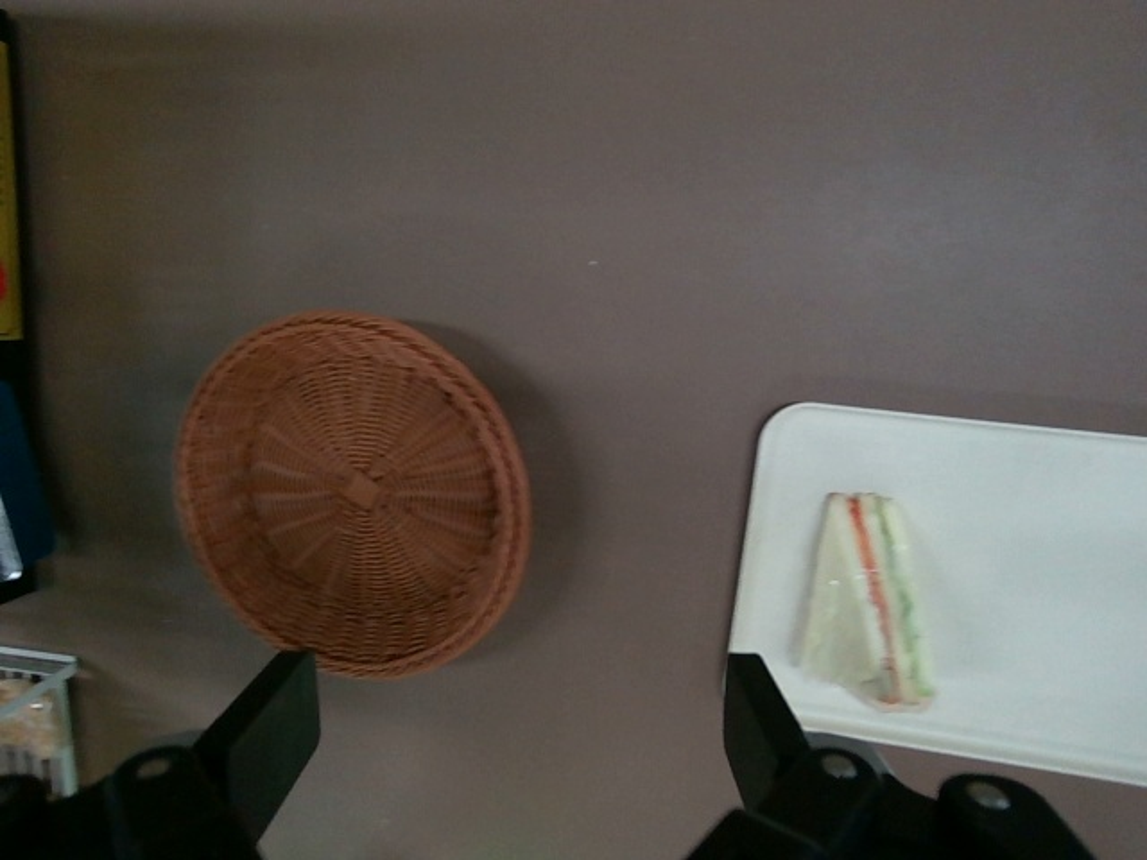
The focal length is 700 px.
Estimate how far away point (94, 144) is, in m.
0.561
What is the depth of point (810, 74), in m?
0.467
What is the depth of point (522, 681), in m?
0.596
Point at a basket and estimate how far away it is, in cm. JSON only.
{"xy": [352, 491], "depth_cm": 57.2}
